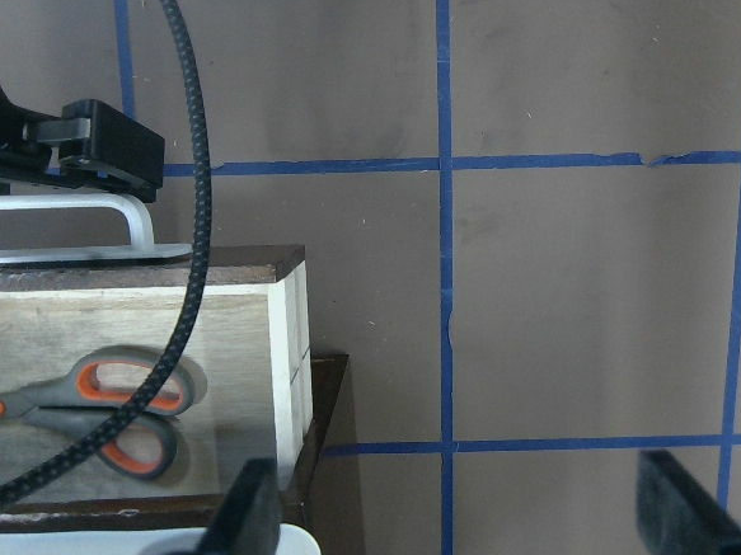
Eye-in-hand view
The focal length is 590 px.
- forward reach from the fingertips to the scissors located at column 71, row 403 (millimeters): 159
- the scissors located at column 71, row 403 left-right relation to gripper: left
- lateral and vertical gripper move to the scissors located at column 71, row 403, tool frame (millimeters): left by 200; down by 43
